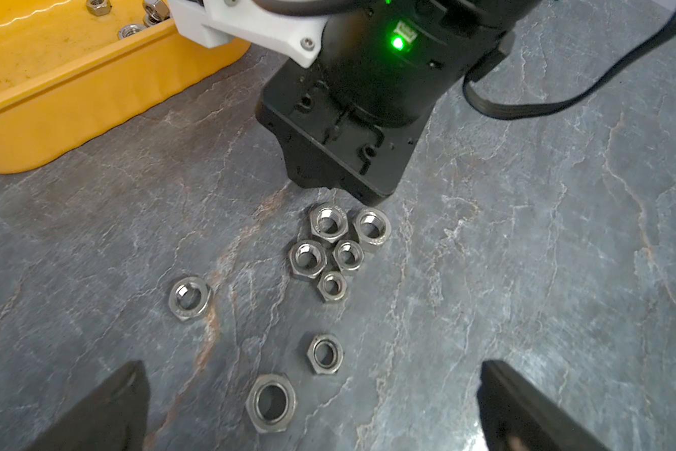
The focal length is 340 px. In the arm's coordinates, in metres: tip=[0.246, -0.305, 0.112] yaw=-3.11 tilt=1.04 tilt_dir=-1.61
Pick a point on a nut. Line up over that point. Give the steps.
Nut: at (272, 403)
Spot straight below the gripper: (288, 396)
Gap right in the picture ≈ -0.008 m
Gap up in the picture ≈ -0.003 m
Picture right, in the arm's axes = (cos(yaw), sin(yaw)) = (cos(-3.11), sin(-3.11)) = (-1.000, -0.032)
Picture up, in the arm's axes = (-sin(yaw), cos(yaw)) = (0.032, -1.000)
Move = gap right · picture right + gap up · picture up = -0.008 · (-1.000, -0.032) + (-0.003) · (0.032, -1.000) = (0.008, 0.003) m
New position = tip + move = (0.246, -0.305) + (0.008, 0.003) = (0.254, -0.302) m
Distance to move = √(0.008² + 0.003²) = 0.009 m
Lined up before moving (within 0.02 m)? 0.009 < 0.02, so yes
